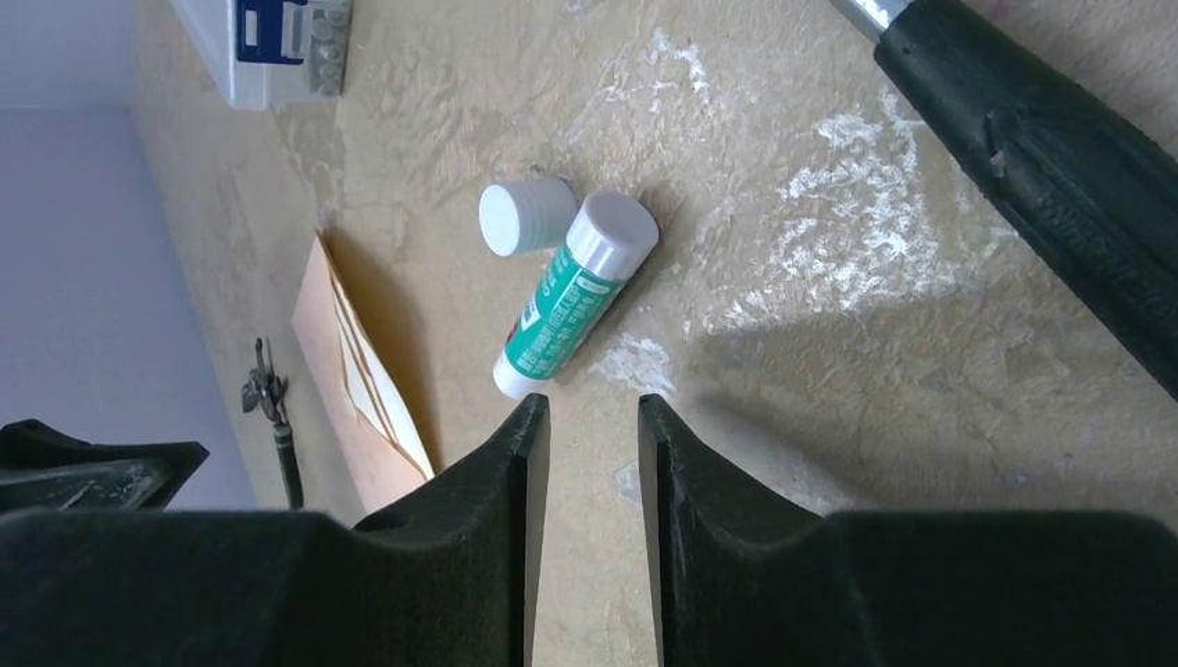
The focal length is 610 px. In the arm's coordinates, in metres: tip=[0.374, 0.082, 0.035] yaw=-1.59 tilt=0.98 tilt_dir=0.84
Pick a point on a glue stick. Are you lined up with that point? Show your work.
Glue stick: at (611, 239)
Where the gripper would land if it went straight down: (664, 422)
Offset right in the picture ≈ 0.002 m
Offset up in the picture ≈ 0.051 m
Picture right, in the arm's axes = (cos(yaw), sin(yaw)) = (cos(-1.59), sin(-1.59)) = (-0.019, -1.000)
Picture up, in the arm's axes = (-sin(yaw), cos(yaw)) = (1.000, -0.019)
Move = offset right × picture right + offset up × picture up = 0.002 × (-0.019, -1.000) + 0.051 × (1.000, -0.019) = (0.051, -0.003) m
New position = tip + move = (0.374, 0.082) + (0.051, -0.003) = (0.425, 0.079) m
Distance to move = √(0.051² + (-0.003)²) = 0.051 m
Lined up (within 0.02 m)? 0.051 ≥ 0.02, so no
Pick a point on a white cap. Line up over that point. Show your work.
White cap: at (529, 207)
Where the gripper would land if it went straight down: (664, 422)
Offset right in the picture ≈ -0.030 m
Offset up in the picture ≈ 0.057 m
Picture right, in the arm's axes = (cos(yaw), sin(yaw)) = (cos(-1.59), sin(-1.59)) = (-0.019, -1.000)
Picture up, in the arm's axes = (-sin(yaw), cos(yaw)) = (1.000, -0.019)
Move = offset right × picture right + offset up × picture up = -0.030 × (-0.019, -1.000) + 0.057 × (1.000, -0.019) = (0.058, 0.029) m
New position = tip + move = (0.374, 0.082) + (0.058, 0.029) = (0.432, 0.111) m
Distance to move = √(0.058² + 0.029²) = 0.065 m
Already lined up (within 0.02 m)? 0.065 ≥ 0.02, so no
